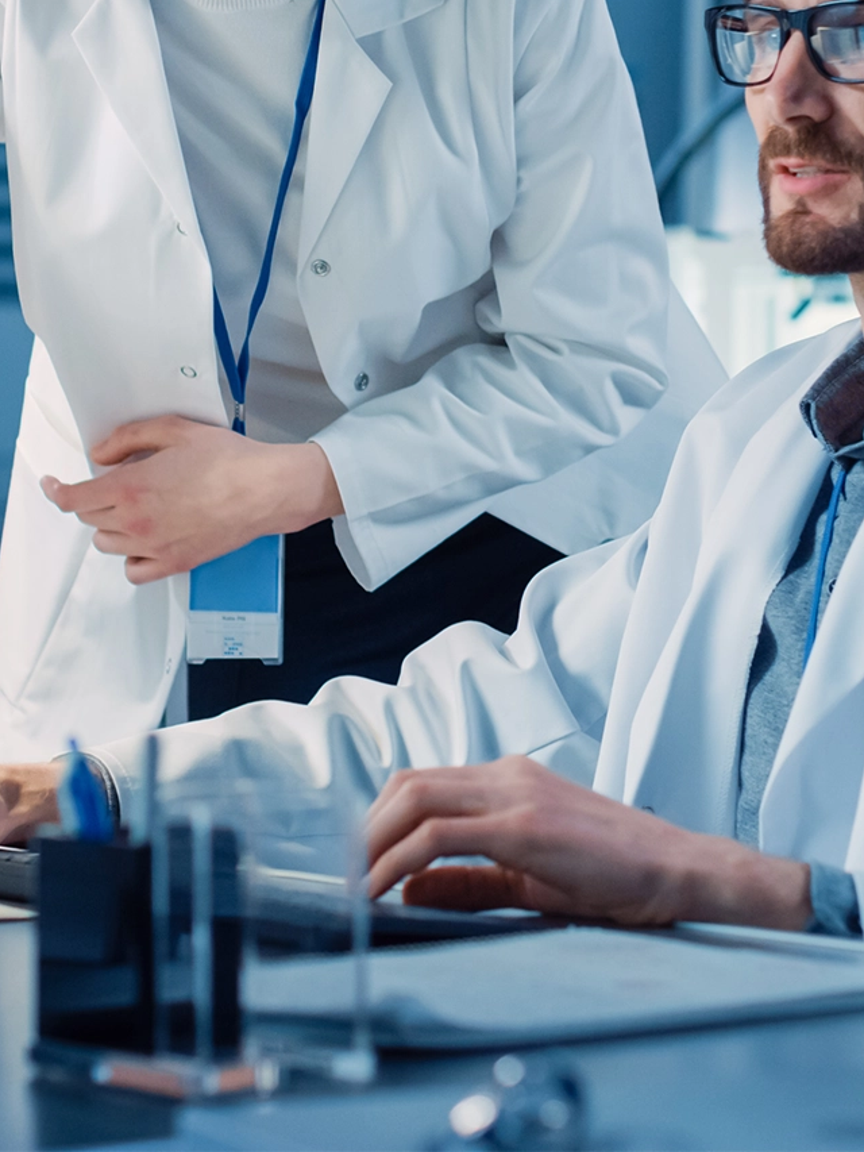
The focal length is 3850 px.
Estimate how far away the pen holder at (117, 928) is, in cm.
136.2
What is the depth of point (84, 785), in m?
1.453
